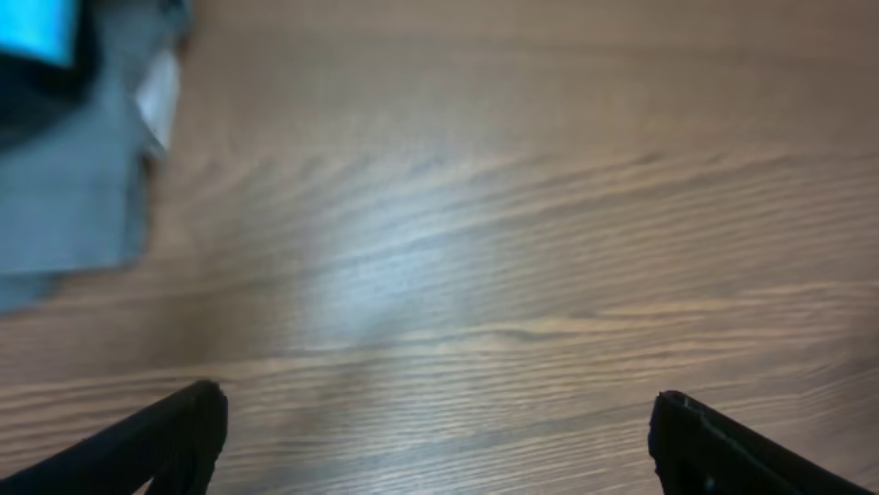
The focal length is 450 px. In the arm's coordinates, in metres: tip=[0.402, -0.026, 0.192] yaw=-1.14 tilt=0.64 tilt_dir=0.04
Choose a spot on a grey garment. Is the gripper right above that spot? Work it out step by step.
Grey garment: pixel (69, 194)
Where the gripper would land: (354, 338)
Gap right in the image ≈ -0.132 m
Gap up in the image ≈ 0.067 m
Image right, in the arm's axes = (cos(yaw), sin(yaw)) = (cos(-1.14), sin(-1.14)) = (0.418, -0.909)
Image up, in the arm's axes = (-sin(yaw), cos(yaw)) = (0.909, 0.418)
Move = gap right · image right + gap up · image up = -0.132 · (0.418, -0.909) + 0.067 · (0.909, 0.418) = (0.006, 0.148) m
Goal = tip + move = (0.402, -0.026) + (0.006, 0.148) = (0.408, 0.122) m
Length of the move = √(0.006² + 0.148²) = 0.148 m
Lined up (within 0.02 m)? 0.148 ≥ 0.02, so no
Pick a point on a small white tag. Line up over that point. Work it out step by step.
Small white tag: pixel (158, 96)
Where the gripper would land: (354, 338)
Gap right in the image ≈ -0.112 m
Gap up in the image ≈ 0.131 m
Image right, in the arm's axes = (cos(yaw), sin(yaw)) = (cos(-1.14), sin(-1.14)) = (0.418, -0.909)
Image up, in the arm's axes = (-sin(yaw), cos(yaw)) = (0.909, 0.418)
Move = gap right · image right + gap up · image up = -0.112 · (0.418, -0.909) + 0.131 · (0.909, 0.418) = (0.072, 0.157) m
Goal = tip + move = (0.402, -0.026) + (0.072, 0.157) = (0.474, 0.131) m
Length of the move = √(0.072² + 0.157²) = 0.173 m
Already lined up (within 0.02 m)? 0.173 ≥ 0.02, so no
